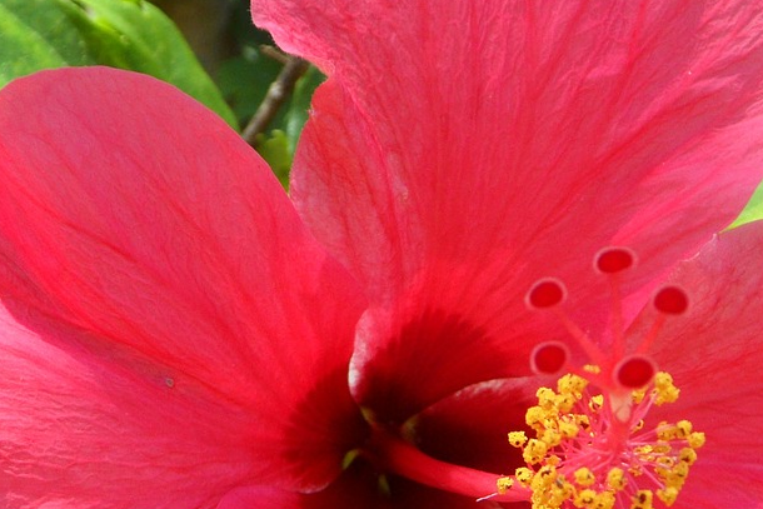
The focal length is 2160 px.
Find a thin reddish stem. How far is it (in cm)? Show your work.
Pixel: (432, 468)
Edge pixels: (369, 444), (527, 498)
Size in the image = sqrt((527 - 369)**2 + (498 - 444)**2) = 167 px
Actual size ~ 1.7 cm
Distance = focal length * actual size / size in the image = 2160 * 1.7 / 167 = 22.0 cm
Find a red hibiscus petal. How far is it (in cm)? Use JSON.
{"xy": [94, 324], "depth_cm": 19.6}
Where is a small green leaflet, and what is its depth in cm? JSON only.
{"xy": [14, 40], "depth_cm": 25.1}
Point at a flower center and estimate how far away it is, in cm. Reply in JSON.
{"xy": [601, 423], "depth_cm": 20.8}
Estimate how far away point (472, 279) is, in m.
0.212
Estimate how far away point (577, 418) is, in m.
0.209
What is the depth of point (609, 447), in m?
0.206
